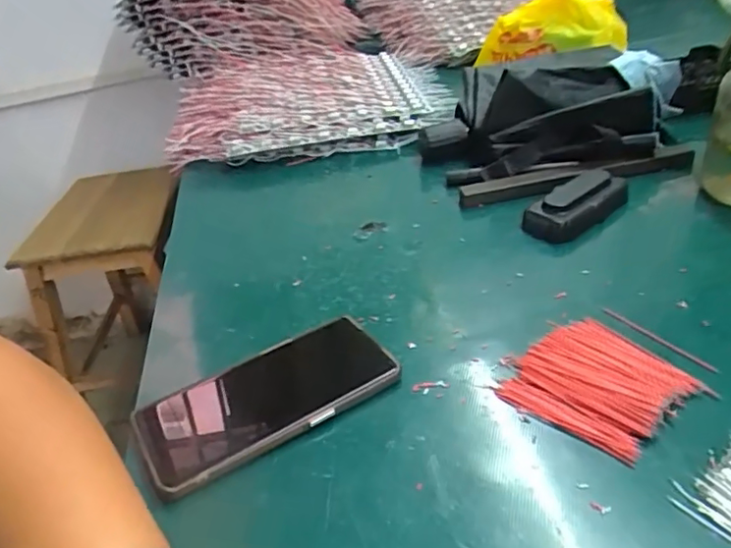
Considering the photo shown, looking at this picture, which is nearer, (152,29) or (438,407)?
(438,407)

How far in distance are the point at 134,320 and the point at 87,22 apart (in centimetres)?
75.5

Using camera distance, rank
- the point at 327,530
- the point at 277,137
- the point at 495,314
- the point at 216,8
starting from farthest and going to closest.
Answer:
the point at 216,8 > the point at 277,137 > the point at 495,314 > the point at 327,530

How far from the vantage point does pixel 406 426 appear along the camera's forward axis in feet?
1.15

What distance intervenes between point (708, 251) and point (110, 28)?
107.8cm

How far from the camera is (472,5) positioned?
0.88 m

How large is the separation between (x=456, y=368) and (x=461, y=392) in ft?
0.07

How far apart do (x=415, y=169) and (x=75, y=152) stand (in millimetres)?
985

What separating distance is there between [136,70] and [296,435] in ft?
3.29

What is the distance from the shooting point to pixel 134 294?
153.4 cm

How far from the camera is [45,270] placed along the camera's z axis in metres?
1.06

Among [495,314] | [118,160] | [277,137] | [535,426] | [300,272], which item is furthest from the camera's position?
[118,160]

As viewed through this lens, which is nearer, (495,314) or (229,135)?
(495,314)

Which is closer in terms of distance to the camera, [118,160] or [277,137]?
[277,137]

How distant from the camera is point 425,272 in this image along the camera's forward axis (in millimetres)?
483

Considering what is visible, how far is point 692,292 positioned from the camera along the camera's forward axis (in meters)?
0.42

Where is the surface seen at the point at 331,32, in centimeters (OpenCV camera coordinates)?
(-6.2, -44.0, 105.4)

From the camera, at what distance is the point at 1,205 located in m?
1.43

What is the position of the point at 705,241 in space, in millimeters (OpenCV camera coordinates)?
(275, -27, 468)

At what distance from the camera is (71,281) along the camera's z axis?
1516 millimetres

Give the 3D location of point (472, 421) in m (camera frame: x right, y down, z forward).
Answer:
(0.064, 0.089, 0.349)

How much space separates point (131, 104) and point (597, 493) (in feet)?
3.79

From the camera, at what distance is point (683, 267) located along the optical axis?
1.439 ft
